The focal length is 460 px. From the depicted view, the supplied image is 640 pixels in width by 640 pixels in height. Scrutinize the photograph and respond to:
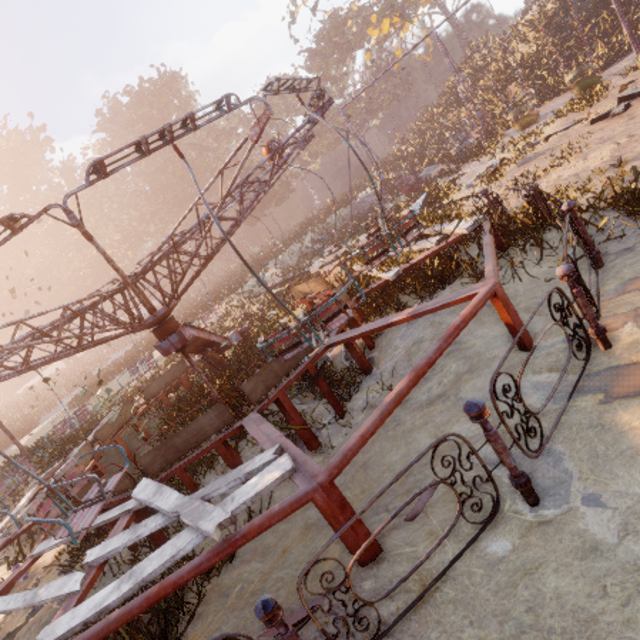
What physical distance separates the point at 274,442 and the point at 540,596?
280cm

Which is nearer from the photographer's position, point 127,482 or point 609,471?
point 609,471

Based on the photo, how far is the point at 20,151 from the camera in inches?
2398

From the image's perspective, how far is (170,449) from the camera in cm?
616

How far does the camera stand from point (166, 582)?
3.76m

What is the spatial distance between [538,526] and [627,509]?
0.57m

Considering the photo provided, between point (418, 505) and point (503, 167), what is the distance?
15.2 m

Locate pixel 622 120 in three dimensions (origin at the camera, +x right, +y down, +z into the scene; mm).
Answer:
(7748, -5170, 12905)

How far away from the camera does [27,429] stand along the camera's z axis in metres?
29.2

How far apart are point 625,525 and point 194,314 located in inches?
1040

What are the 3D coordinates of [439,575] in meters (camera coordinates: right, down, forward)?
(0.84, 1.84, 3.34)

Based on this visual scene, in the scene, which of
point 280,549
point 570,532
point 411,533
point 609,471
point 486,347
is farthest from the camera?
point 486,347

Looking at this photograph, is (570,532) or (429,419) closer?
(570,532)

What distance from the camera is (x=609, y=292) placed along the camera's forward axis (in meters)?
5.75

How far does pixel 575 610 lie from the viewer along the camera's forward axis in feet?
9.37

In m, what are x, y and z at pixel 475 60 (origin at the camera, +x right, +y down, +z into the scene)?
(11.62, -19.83, 36.91)

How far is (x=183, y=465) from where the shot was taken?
242 inches

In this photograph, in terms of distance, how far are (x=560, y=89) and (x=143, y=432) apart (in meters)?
24.8

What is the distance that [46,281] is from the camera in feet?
176

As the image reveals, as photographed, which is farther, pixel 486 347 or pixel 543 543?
pixel 486 347

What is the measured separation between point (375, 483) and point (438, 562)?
1.65 m

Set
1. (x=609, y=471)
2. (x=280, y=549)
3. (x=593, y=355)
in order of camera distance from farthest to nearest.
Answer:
(x=280, y=549) → (x=593, y=355) → (x=609, y=471)

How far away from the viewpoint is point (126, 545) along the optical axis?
480cm
